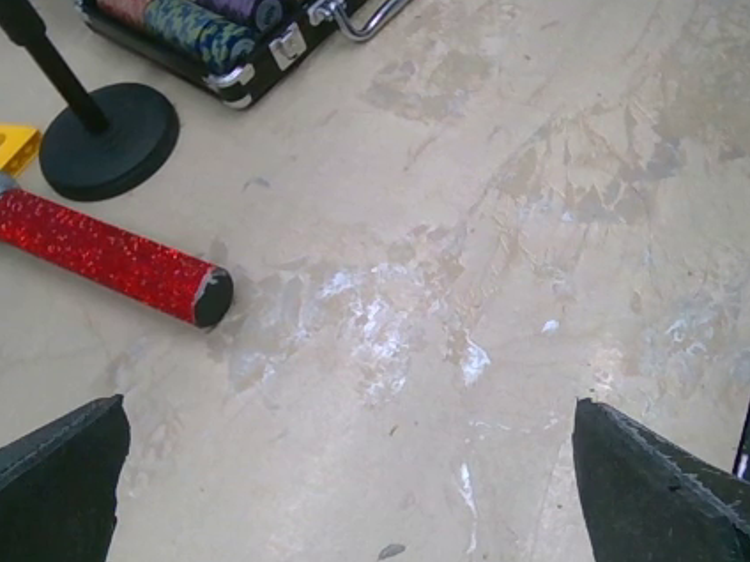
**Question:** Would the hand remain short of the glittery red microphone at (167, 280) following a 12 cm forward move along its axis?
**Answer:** yes

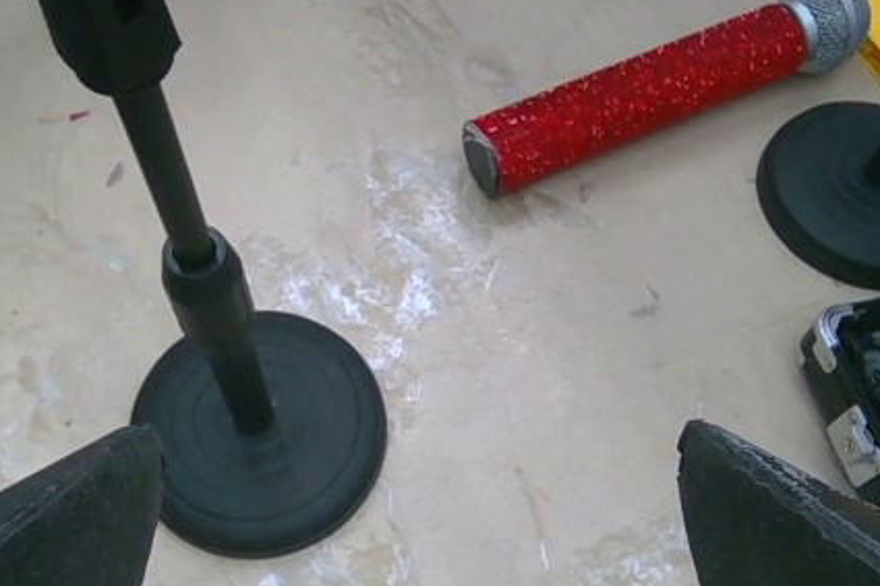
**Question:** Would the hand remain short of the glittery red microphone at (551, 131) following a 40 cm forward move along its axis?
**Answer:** no

